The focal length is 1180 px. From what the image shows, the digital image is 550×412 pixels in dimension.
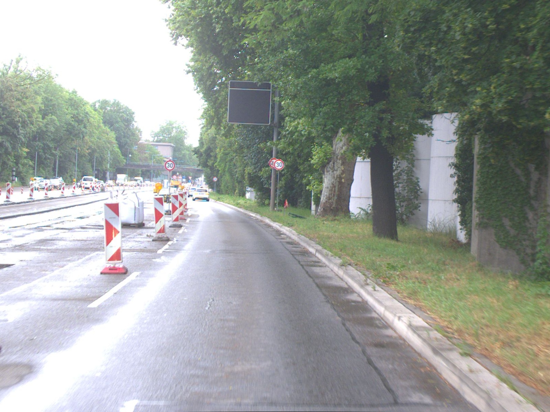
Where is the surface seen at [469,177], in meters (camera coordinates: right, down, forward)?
(5.37, -0.78, 32.61)

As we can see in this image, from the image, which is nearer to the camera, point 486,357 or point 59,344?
point 486,357

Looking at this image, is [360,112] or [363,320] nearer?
[363,320]

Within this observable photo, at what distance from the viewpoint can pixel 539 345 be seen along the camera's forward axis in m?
10.4

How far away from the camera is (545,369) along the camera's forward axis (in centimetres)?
876

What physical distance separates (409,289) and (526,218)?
9552 millimetres

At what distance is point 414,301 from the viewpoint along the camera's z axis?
14376 mm

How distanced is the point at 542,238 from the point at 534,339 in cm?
1448

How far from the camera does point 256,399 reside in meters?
8.47

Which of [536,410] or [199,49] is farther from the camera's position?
[199,49]

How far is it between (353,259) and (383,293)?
6.13 meters

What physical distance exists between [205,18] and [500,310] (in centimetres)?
5127

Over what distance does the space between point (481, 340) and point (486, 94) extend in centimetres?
996

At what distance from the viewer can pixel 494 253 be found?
82.7 feet

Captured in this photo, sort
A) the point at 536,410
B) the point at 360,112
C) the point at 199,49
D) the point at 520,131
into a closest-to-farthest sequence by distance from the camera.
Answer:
1. the point at 536,410
2. the point at 520,131
3. the point at 360,112
4. the point at 199,49

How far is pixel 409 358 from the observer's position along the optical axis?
34.3 ft

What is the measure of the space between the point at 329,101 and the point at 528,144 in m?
8.57

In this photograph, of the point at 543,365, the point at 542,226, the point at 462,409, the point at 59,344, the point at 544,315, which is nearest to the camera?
the point at 462,409

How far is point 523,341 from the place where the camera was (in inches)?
414

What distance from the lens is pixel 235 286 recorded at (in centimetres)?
1779

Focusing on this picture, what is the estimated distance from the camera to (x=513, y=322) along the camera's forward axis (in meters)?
11.6

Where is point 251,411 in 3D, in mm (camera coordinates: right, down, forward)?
(-163, 1385, 7978)

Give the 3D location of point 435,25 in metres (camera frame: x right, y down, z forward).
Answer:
(2.86, -3.19, 20.91)
